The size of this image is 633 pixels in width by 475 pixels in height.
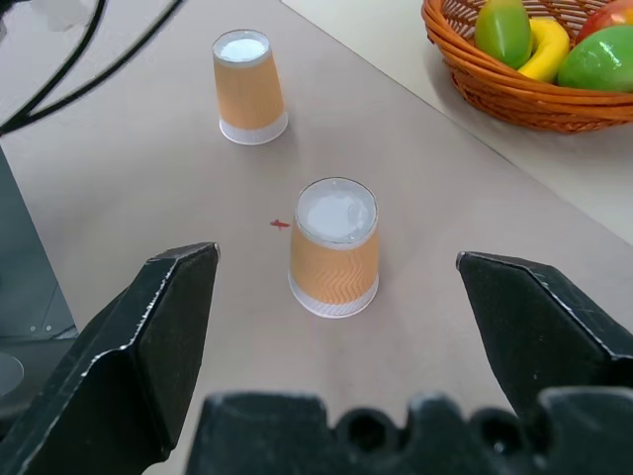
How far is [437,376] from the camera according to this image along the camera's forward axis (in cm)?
26.5

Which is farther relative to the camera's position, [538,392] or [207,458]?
[538,392]

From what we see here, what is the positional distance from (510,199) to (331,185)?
0.196 metres

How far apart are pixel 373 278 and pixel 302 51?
0.349 metres

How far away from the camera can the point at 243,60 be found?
0.325 meters

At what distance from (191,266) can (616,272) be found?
1.136ft

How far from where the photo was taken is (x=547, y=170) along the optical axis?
1.199 ft

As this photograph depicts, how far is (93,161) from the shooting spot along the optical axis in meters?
0.387

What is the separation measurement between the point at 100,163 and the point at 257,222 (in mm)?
178

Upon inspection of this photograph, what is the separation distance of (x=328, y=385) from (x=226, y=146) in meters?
0.252

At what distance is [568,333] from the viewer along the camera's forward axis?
6.4 cm

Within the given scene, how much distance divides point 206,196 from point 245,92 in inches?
3.89

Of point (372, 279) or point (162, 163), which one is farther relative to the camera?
point (162, 163)

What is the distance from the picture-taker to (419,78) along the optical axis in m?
0.452

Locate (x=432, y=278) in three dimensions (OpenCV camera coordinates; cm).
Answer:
(9.4, 3.4, 30.6)

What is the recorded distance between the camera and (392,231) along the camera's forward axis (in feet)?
1.085

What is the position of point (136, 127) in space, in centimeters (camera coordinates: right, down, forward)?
(-18.7, -11.6, 41.6)

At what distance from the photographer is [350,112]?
0.422 m

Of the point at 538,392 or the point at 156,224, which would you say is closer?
the point at 538,392

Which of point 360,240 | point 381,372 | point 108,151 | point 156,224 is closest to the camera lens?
point 360,240

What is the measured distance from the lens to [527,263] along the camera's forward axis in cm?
7.9

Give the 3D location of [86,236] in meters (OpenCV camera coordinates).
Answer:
(-0.195, 0.000, 0.337)

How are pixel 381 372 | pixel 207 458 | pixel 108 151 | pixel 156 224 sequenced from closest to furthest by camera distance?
pixel 207 458 → pixel 381 372 → pixel 156 224 → pixel 108 151
